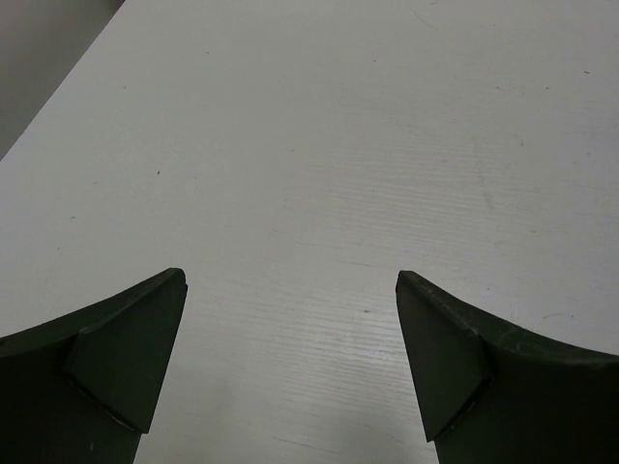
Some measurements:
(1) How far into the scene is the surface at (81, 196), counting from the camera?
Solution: Somewhere near 27.8 centimetres.
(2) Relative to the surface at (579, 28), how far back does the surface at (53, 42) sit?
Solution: About 6.5 centimetres.
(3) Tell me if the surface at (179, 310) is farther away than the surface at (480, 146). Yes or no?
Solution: no
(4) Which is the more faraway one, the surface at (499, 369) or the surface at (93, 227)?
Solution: The farther one is the surface at (93, 227).
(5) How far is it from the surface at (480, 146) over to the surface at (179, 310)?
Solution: Roughly 23.3 centimetres in a straight line.
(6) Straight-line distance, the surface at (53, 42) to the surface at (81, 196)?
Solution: It's about 22.8 centimetres.
